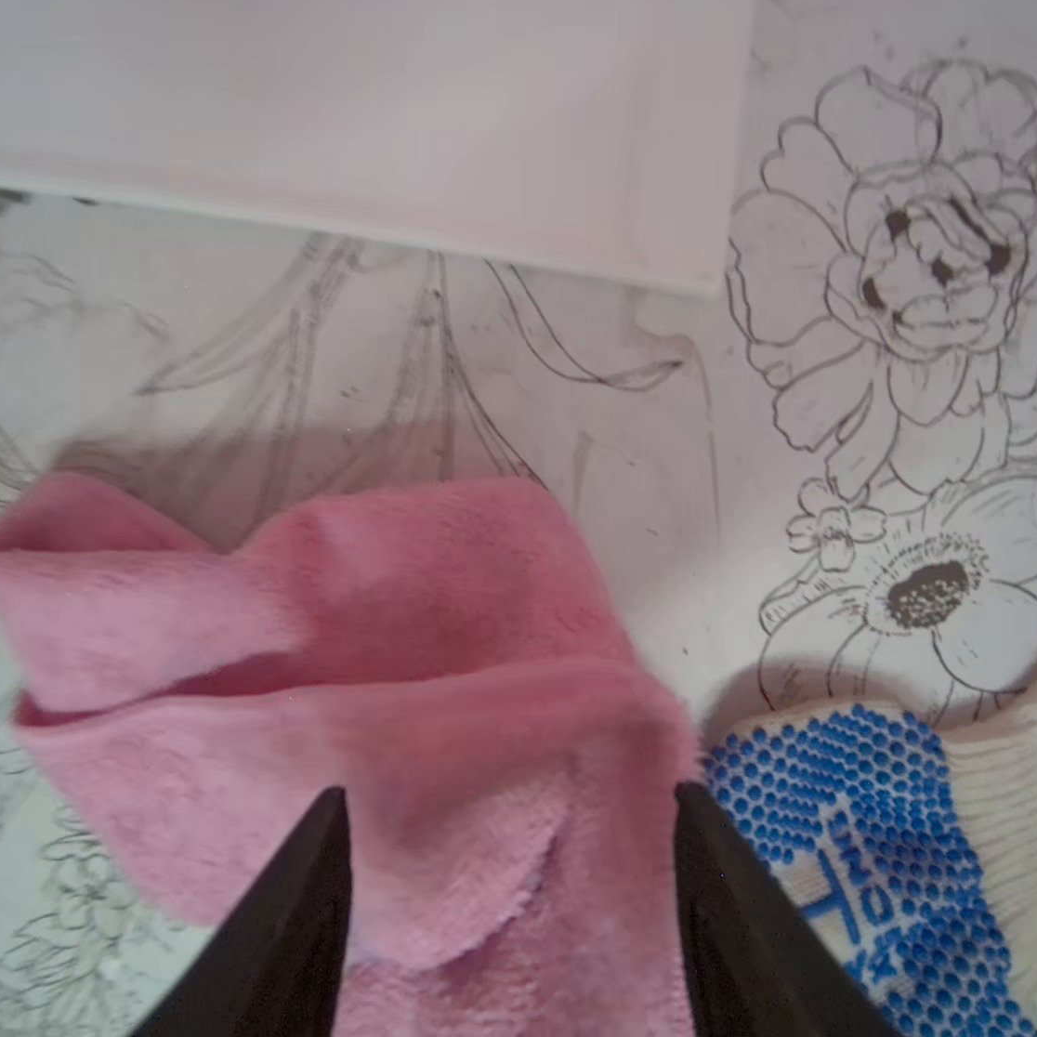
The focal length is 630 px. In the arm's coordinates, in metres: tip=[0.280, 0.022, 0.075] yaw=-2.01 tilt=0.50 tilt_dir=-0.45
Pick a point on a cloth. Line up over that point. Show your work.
Cloth: at (358, 617)
Spot straight below the gripper: (511, 689)
Gap right in the picture ≈ -0.035 m
Gap up in the picture ≈ 0.021 m
Picture right, in the arm's axes = (cos(yaw), sin(yaw)) = (cos(-2.01), sin(-2.01)) = (-0.425, -0.905)
Picture up, in the arm's axes = (-sin(yaw), cos(yaw)) = (0.905, -0.425)
Move = gap right * picture right + gap up * picture up = -0.035 * (-0.425, -0.905) + 0.021 * (0.905, -0.425) = (0.034, 0.023) m
New position = tip + move = (0.280, 0.022) + (0.034, 0.023) = (0.314, 0.045) m
Distance to move = sqrt(0.034^2 + 0.023^2) = 0.041 m
Lined up before moving (within 0.02 m)? 0.041 >= 0.02, so no
